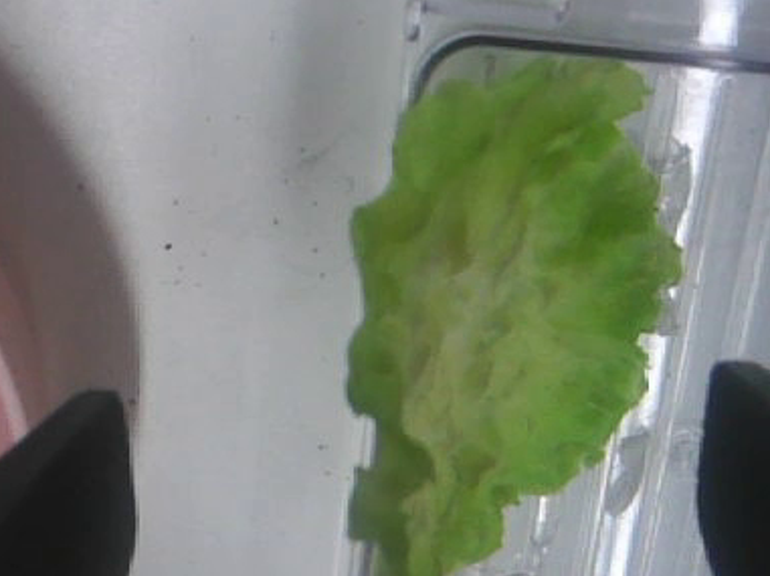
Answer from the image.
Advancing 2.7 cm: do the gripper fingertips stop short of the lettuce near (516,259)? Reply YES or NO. YES
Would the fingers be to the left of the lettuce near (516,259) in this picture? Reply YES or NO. YES
